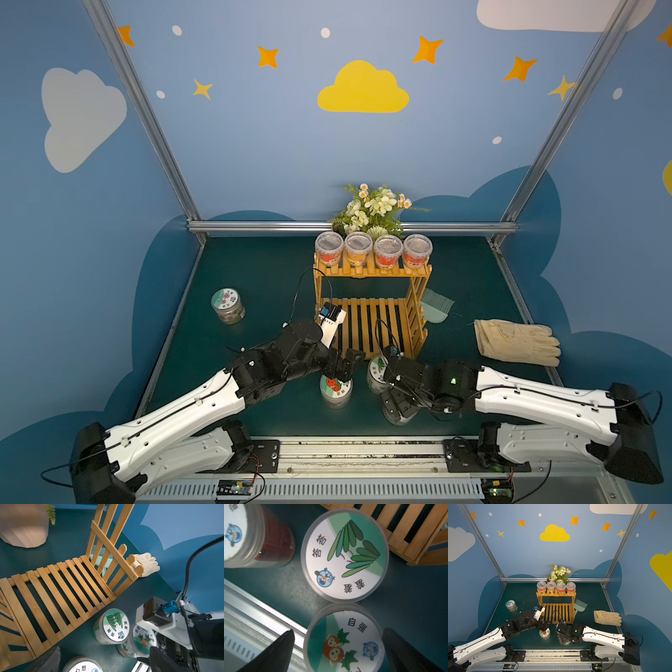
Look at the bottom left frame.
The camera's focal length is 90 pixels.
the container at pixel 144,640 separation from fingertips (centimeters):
18
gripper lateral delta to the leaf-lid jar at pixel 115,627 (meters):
right: 0.03
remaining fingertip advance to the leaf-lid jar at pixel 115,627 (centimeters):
11
